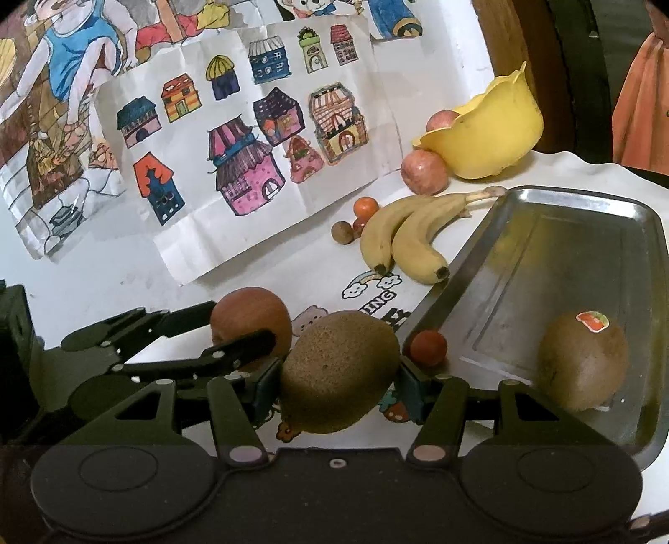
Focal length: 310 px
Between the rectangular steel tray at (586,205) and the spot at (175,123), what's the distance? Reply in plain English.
The direct distance between the rectangular steel tray at (586,205) and the spot at (175,123) works out to 46.7 cm.
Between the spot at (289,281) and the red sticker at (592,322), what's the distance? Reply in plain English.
The direct distance between the spot at (289,281) and the red sticker at (592,322) works out to 30.0 cm.
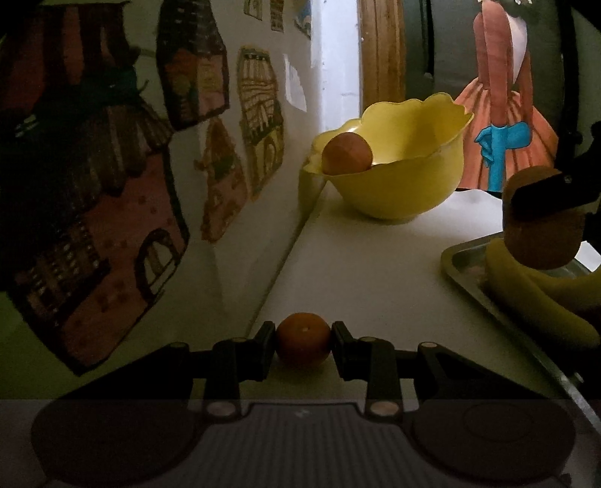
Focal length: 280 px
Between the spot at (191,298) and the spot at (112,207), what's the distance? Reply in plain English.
The direct distance between the spot at (191,298) and the spot at (112,207) works out to 5.5 cm.
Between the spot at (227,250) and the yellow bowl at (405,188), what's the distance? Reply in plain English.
The direct distance between the spot at (227,250) and the yellow bowl at (405,188) works out to 20.1 cm.
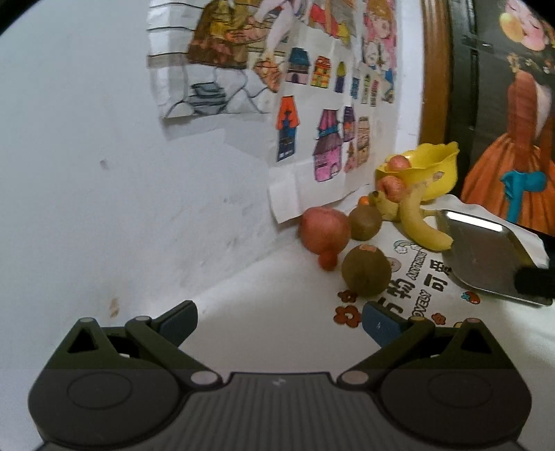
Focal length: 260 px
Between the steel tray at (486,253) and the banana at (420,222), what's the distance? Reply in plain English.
The direct distance between the steel tray at (486,253) and the banana at (420,222) works out to 15.6 cm.
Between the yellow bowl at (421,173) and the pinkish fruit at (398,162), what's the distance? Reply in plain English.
The direct distance between the yellow bowl at (421,173) and the pinkish fruit at (398,162) works out to 9.0 cm.
